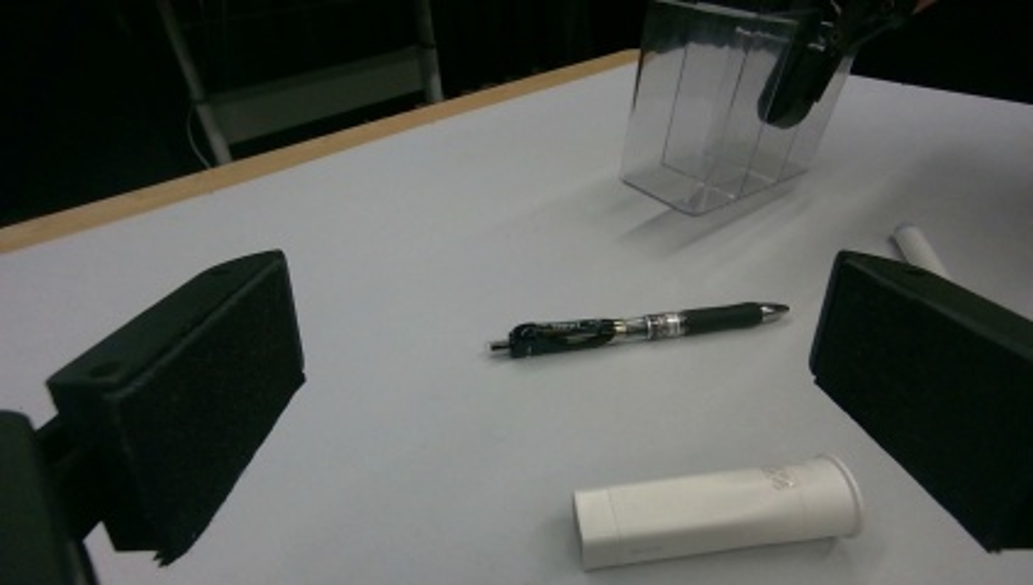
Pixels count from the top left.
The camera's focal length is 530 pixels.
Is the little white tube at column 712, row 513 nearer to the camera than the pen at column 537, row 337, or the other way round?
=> little white tube
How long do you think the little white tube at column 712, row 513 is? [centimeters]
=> 8.9
